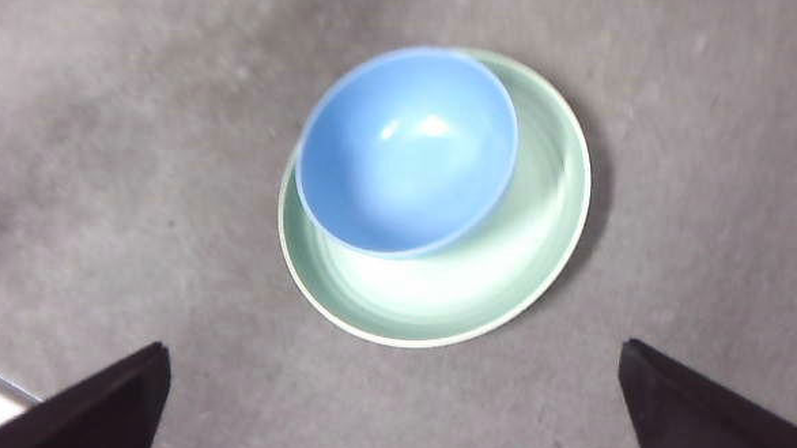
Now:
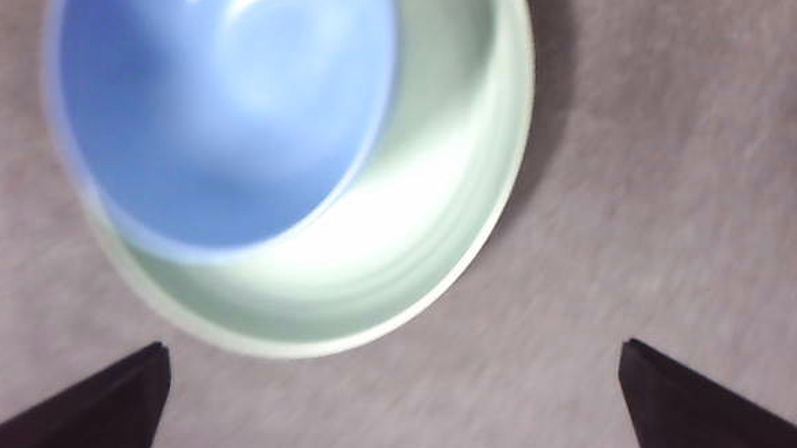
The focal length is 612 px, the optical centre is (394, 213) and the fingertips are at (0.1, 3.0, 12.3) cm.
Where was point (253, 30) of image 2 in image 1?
[415, 158]
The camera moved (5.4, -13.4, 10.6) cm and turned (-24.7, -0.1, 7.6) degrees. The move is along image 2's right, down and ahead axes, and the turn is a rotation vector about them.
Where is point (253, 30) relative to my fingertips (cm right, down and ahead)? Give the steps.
In image 1: (415, 158)
Lens distortion: small
Corrected for the turn = (415, 158) rotated by (24.7, 0.1, -7.6) degrees = (391, -140)
Disparity in y = -140 - 30 = -170 px
Pixels from centre = -140 - 213 = -353 px
Depth = (focal length * move down - pixels from centre * move ahead) / disparity = (612 * (-13.4) - (-353) * 10.6) / (-170) = (-8200.8 - (-3741.8)) / (-170) = -4459 / (-170) = 26.2 cm
Right of the camera = (x - centre x) * depth / focal length = (253 - 394) * 26.2 / 612 = -6.0 cm
Down from the camera = (y - centre y) * depth / focal length = (30 - 213) * 26.2 / 612 = -7.8 cm
Offset = (right, down, depth) - fingertips = (-6.0, -7.8, 26.2) - (0.1, 3.0, 12.3) = (-6.1, -10.8, 13.9) cm
Would the fingertips close on that exact spot? no
